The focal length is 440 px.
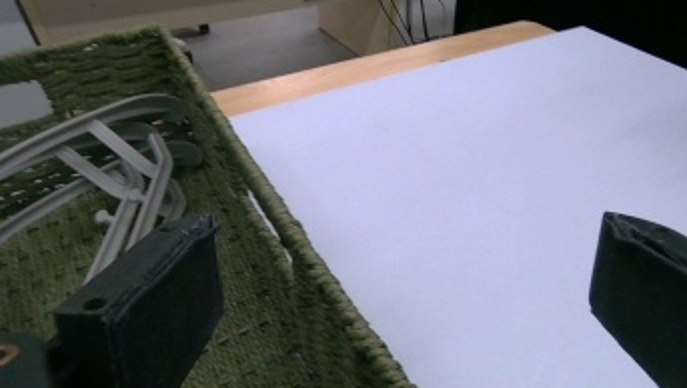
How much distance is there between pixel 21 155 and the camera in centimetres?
27.6

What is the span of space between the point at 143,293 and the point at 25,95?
57.59 inches

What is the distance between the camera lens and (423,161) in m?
0.398

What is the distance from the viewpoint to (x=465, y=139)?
42.7 centimetres

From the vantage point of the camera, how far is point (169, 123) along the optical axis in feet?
1.160

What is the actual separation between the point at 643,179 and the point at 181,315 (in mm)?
433

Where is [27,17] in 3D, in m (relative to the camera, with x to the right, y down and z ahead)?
(-0.815, -0.457, 1.163)

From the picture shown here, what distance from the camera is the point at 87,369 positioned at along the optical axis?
0.061m

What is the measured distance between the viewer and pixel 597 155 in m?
0.412

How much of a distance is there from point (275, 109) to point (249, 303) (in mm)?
249

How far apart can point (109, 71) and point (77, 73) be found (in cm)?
2.0

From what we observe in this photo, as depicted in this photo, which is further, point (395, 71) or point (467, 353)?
point (395, 71)

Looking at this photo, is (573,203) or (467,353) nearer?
(467,353)

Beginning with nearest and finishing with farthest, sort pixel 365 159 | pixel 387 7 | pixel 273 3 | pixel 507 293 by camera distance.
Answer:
pixel 507 293, pixel 365 159, pixel 273 3, pixel 387 7

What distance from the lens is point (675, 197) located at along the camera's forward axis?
36.6cm

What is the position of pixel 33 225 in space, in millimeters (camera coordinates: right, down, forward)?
(-223, 23, 319)

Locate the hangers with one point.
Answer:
(87, 159)

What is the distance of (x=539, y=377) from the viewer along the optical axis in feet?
0.799
